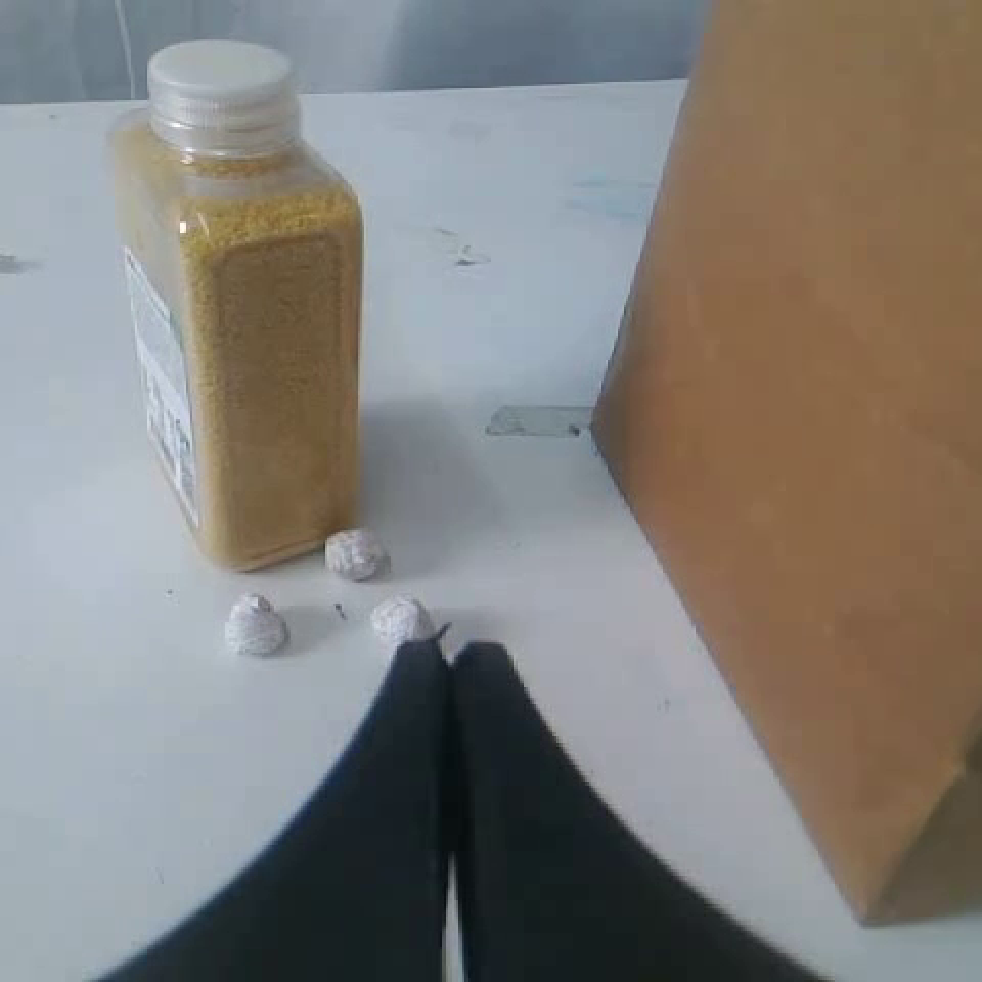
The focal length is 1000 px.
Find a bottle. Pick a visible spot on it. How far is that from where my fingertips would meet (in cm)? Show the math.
Where the fingertips would meet: at (454, 713), depth ≈ 12.0 cm
Bottle: at (242, 305), depth ≈ 27.2 cm
Forward = object depth − fingertip depth = 27.2 − 12.0 = 15.2 cm
Right of the fingertips ≈ -5.5 cm
Down from the fingertips ≈ -7.0 cm
Total distance = √(forward² + right² + down²) = √(15.2² + (-5.5)² + (-7.0)²) = 17.6 cm
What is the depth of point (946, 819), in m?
0.228
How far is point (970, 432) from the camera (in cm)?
20.5
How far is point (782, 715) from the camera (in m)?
0.282
